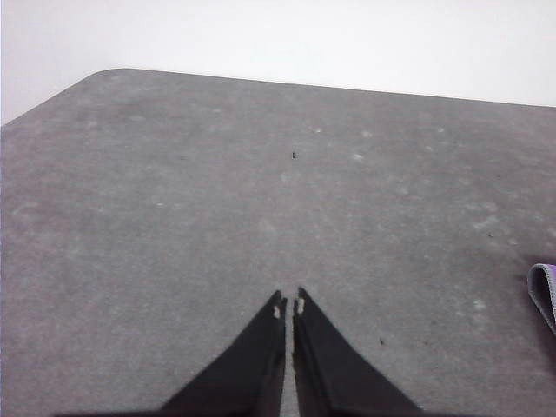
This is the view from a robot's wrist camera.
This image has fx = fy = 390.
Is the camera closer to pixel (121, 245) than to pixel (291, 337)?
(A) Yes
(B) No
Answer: (B) No
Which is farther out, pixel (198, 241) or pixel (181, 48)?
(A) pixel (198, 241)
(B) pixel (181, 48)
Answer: (B) pixel (181, 48)
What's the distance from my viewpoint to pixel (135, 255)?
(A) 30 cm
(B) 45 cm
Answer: (A) 30 cm
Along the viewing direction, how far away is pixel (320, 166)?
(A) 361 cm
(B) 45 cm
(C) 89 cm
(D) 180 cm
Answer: (B) 45 cm
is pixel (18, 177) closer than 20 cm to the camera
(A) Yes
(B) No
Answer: (B) No
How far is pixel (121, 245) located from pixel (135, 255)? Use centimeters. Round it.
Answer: 2 cm.
